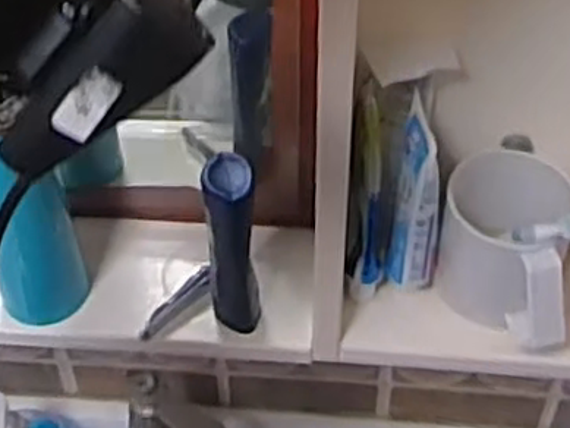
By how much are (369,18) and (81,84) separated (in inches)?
13.49

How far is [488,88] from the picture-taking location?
24.66 inches

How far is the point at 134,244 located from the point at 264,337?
12.3 cm

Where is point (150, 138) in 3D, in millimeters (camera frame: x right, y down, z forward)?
(-111, -62, 790)

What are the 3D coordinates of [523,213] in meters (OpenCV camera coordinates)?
(0.160, -0.001, 0.656)

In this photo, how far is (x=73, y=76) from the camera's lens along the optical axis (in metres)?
0.27

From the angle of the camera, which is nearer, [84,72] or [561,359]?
[84,72]

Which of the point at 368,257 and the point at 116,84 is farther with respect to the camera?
the point at 368,257

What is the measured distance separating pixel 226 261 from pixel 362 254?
95 millimetres

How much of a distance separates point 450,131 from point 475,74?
1.57 inches

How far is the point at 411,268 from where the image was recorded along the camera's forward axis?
64.1 centimetres

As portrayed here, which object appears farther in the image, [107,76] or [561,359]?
[561,359]

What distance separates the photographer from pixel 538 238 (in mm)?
580

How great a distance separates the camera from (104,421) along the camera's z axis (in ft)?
3.19

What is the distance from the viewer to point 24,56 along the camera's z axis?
274 millimetres

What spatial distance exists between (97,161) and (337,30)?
1.160 ft

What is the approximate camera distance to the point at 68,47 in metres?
0.27

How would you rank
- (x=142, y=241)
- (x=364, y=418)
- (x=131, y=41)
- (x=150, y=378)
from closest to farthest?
(x=131, y=41) < (x=142, y=241) < (x=150, y=378) < (x=364, y=418)

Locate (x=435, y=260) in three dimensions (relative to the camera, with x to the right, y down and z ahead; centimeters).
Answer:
(10.2, 3.1, 66.4)

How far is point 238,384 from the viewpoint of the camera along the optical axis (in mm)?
947

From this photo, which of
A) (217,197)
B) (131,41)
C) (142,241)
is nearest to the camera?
(131,41)

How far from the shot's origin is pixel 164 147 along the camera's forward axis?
0.79 metres
